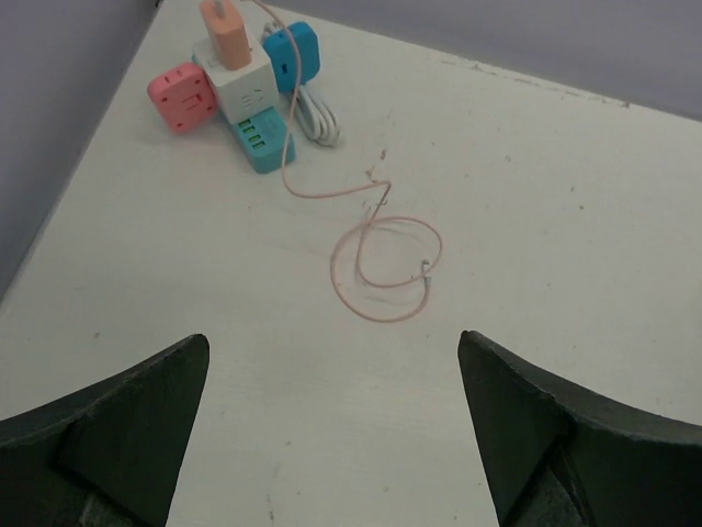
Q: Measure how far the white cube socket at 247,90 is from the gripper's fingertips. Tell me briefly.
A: It's 13.7 inches.
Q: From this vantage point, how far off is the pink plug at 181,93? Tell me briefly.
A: The depth is 16.2 inches.
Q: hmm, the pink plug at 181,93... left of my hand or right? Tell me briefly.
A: Left!
